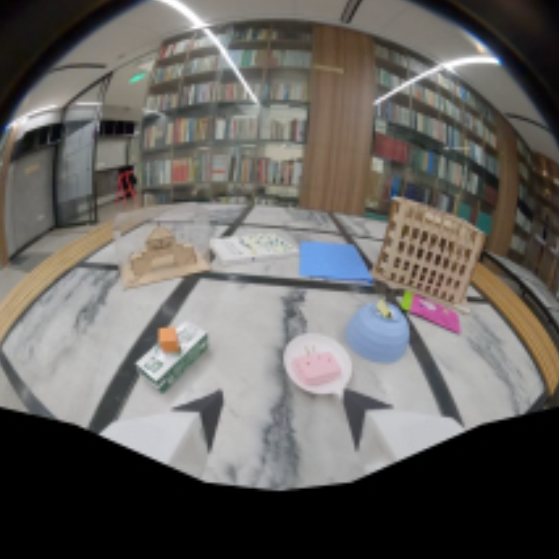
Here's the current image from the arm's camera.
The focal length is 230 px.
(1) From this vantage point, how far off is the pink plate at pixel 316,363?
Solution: 34.3cm
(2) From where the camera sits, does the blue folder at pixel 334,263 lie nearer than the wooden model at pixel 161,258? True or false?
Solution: false
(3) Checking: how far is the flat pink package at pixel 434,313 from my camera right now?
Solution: 54.2cm
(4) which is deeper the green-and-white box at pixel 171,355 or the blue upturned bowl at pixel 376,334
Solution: the blue upturned bowl
